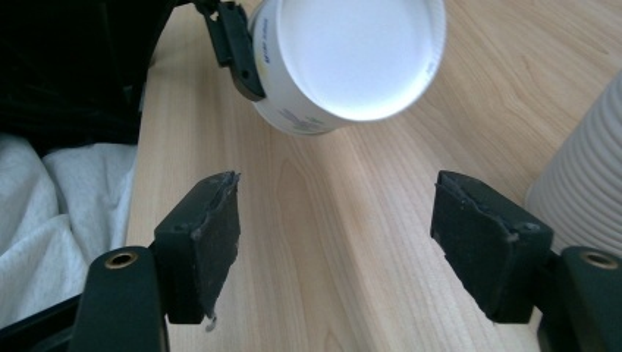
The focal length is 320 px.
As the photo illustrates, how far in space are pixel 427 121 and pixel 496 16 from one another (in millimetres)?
163

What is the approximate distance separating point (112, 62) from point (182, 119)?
8.7 cm

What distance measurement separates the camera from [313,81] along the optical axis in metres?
0.101

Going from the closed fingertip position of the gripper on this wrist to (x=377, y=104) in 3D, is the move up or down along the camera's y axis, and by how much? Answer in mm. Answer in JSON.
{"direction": "up", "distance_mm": 31}

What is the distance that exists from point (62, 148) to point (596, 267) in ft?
1.226

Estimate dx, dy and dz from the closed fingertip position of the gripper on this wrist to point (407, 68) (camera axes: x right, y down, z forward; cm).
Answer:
(2.2, -4.3, -1.1)

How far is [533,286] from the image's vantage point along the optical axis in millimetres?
68

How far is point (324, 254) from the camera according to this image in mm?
202

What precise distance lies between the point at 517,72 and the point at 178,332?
322mm

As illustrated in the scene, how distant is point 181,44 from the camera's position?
371 mm

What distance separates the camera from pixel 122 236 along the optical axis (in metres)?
0.244

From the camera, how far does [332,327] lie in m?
0.177

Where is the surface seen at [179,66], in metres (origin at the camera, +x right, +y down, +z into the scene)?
(-0.141, -0.120, 0.346)

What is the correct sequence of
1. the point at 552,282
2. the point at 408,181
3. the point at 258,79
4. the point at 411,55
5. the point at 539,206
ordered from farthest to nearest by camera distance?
the point at 408,181, the point at 539,206, the point at 258,79, the point at 411,55, the point at 552,282

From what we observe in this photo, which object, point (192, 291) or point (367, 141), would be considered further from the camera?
point (367, 141)

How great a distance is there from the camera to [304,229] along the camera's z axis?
0.214 meters

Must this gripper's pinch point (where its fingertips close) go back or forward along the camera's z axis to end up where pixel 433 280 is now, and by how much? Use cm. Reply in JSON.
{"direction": "forward", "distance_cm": 7.1}

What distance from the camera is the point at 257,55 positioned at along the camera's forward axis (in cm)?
12.2

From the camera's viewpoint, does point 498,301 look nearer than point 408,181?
Yes

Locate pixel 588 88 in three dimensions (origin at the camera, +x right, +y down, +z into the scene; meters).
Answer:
(0.218, -0.069, 0.247)

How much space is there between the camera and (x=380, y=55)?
0.334ft

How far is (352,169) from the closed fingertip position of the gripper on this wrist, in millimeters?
127

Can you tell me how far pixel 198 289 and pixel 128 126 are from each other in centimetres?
30.5

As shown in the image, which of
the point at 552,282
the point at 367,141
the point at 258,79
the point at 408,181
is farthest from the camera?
the point at 367,141

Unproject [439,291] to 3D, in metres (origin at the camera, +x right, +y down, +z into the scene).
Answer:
(0.074, 0.065, 0.180)

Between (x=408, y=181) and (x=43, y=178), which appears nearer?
(x=408, y=181)

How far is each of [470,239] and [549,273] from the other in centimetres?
1.8
